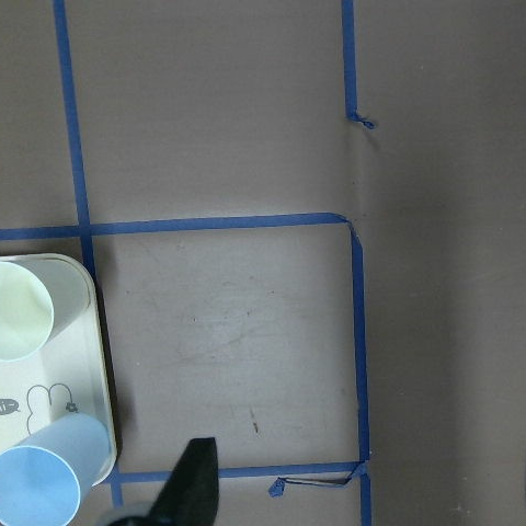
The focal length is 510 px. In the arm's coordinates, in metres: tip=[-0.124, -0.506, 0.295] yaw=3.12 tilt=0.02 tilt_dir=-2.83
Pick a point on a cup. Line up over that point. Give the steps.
Cup: pixel (39, 481)
Going straight down, the gripper lands at: (347, 293)
Gap right in the image ≈ -0.274 m
Gap up in the image ≈ -0.155 m
Image right, in the arm's axes = (cos(yaw), sin(yaw)) = (cos(3.12), sin(3.12)) = (-1.000, 0.022)
Image up, in the arm's axes = (-sin(yaw), cos(yaw)) = (-0.022, -1.000)
Move = gap right × image right + gap up × image up = -0.274 × (-1.000, 0.022) + (-0.155) × (-0.022, -1.000) = (0.277, 0.149) m
New position = tip + move = (-0.124, -0.506) + (0.277, 0.149) = (0.153, -0.357) m
Length of the move = √(0.277² + 0.149²) = 0.315 m
Lined up before the move (within 0.02 m)? 0.315 ≥ 0.02, so no
